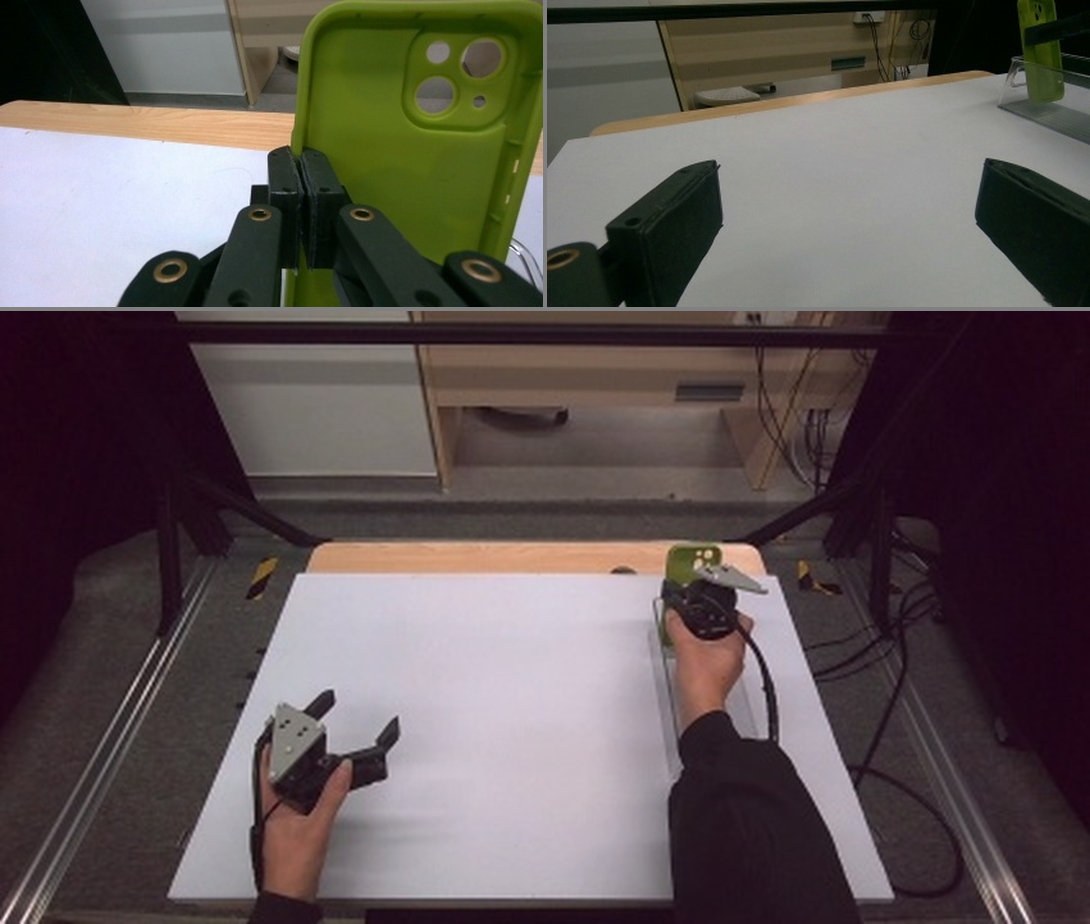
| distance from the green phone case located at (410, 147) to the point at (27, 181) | 14 inches |
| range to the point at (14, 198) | 11 inches |
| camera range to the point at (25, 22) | 43 inches |
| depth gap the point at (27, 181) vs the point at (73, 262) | 3 inches |
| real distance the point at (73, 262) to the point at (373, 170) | 9 inches |
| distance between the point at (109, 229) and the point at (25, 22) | 53 inches |
